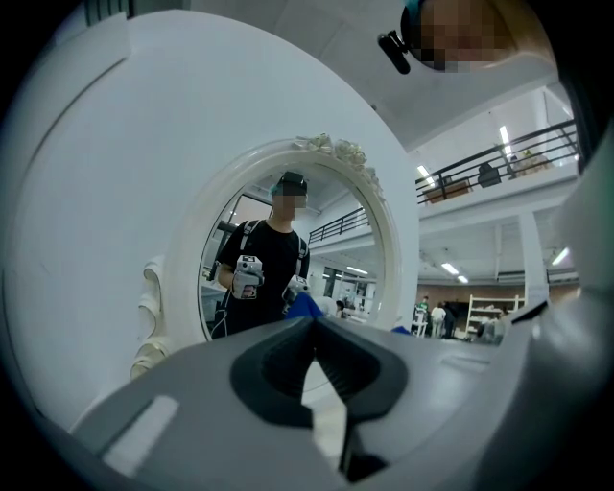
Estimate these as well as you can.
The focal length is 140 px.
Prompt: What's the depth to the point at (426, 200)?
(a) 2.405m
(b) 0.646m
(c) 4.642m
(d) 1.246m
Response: a

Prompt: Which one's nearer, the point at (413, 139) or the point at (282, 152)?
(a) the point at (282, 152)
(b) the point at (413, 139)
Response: a

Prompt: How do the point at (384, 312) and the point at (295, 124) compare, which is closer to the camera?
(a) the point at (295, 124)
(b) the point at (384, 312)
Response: a

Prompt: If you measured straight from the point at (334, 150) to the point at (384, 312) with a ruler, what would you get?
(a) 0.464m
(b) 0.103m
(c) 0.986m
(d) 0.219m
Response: a

